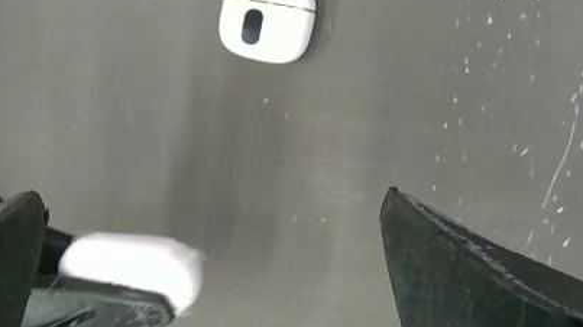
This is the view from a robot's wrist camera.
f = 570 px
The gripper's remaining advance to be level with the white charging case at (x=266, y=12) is 6.0 inches.
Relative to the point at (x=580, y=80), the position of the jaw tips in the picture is lower.
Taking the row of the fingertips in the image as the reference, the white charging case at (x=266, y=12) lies above it.
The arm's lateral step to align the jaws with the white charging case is 1.0 inches right.
